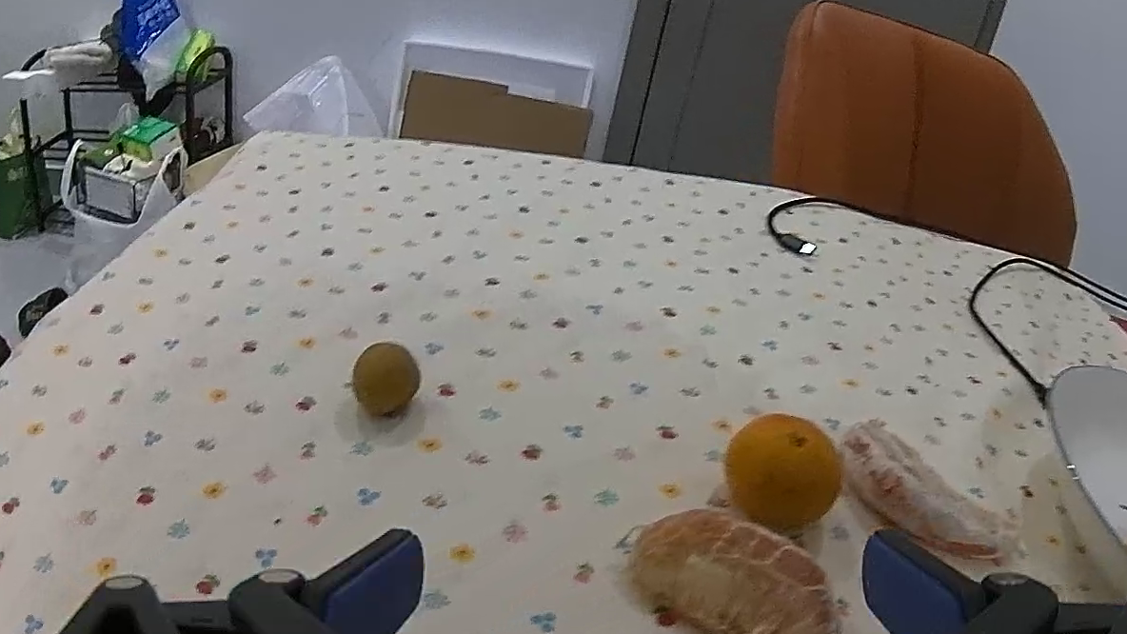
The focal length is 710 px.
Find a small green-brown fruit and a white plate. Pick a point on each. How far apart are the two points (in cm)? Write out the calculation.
Small green-brown fruit: pixel (385, 379), depth ≈ 24.5 cm
White plate: pixel (1107, 415), depth ≈ 33.5 cm
Offset in the image plane ≈ 35.1 cm
Depth offset = 33.5 − 24.5 = 9.0 cm
Total distance = √(offset in the image plane² + depth offset²) = √(35.1² + 9.0²) = 36.2 cm
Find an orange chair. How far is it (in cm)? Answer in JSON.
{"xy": [921, 134], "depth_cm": 69.6}
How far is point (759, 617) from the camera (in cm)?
20.4
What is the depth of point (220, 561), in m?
0.18
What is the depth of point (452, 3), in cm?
143.6
